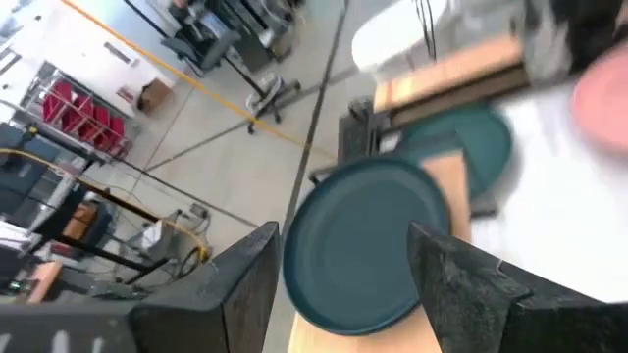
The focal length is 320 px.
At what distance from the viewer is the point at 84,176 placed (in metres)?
2.188

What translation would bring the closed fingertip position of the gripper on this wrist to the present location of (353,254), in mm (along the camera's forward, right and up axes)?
(206, 27, -55)

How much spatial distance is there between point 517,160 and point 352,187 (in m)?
0.259

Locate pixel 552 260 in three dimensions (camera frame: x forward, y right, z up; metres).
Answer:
(0.350, 0.263, -0.090)

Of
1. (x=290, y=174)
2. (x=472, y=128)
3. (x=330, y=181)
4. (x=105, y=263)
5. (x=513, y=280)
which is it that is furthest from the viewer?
(x=105, y=263)

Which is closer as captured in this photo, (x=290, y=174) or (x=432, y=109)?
(x=432, y=109)

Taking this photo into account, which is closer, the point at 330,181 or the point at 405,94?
the point at 330,181

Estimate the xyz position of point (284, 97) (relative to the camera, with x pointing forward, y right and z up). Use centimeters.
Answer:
(275.9, -28.3, 71.4)

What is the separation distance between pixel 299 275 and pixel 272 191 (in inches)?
73.65

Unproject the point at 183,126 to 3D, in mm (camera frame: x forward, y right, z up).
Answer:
(4129, -1730, 703)

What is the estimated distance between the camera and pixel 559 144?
0.408 metres

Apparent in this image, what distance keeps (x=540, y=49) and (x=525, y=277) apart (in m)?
0.554

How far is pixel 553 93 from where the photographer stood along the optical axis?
0.448 meters

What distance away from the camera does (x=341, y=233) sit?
1.089 feet

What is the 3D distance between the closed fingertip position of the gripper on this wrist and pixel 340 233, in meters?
0.227

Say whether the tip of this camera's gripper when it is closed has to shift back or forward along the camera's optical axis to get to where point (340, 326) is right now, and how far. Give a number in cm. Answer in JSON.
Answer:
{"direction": "forward", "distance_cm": 17.0}

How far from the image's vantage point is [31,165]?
195.8 cm

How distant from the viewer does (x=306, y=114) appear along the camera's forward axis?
7.925 ft

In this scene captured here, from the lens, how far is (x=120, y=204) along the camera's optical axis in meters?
2.397

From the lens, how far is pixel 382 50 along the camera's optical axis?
109.8cm

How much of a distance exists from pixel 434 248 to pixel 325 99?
7.732 ft

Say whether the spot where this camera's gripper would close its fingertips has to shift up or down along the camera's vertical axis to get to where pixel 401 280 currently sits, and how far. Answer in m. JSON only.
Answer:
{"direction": "down", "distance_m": 0.070}

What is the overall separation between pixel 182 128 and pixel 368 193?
4253 mm

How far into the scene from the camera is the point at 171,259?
2.442 meters

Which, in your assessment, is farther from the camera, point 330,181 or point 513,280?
point 330,181

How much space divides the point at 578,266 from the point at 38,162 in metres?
2.619

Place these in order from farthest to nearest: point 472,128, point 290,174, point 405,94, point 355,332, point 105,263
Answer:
point 105,263, point 290,174, point 405,94, point 472,128, point 355,332
